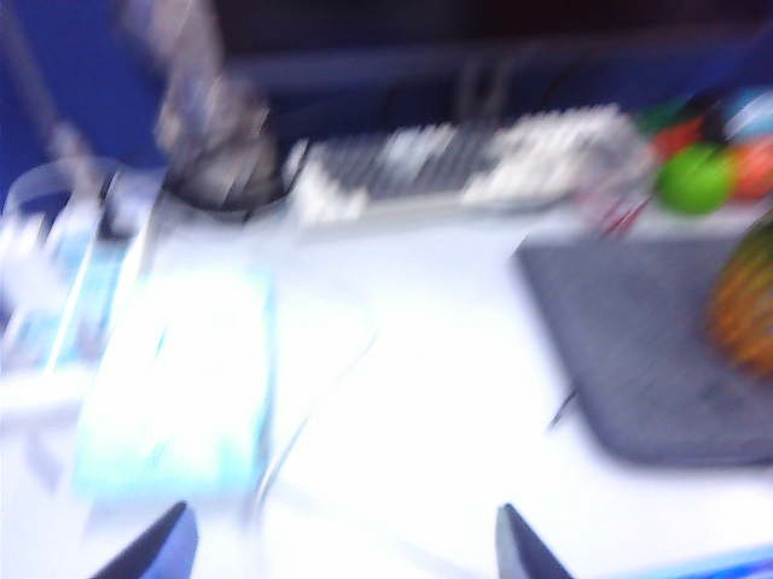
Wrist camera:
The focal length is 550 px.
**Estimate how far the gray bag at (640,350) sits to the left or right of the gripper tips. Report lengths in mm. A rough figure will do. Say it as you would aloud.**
two hundred five millimetres to the right

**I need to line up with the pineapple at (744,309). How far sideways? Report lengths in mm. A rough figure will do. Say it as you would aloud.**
two hundred seventy-six millimetres to the right

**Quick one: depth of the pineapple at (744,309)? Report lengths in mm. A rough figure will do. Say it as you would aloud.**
four hundred twenty-seven millimetres

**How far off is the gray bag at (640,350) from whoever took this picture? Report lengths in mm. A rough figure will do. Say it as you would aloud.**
four hundred forty-eight millimetres

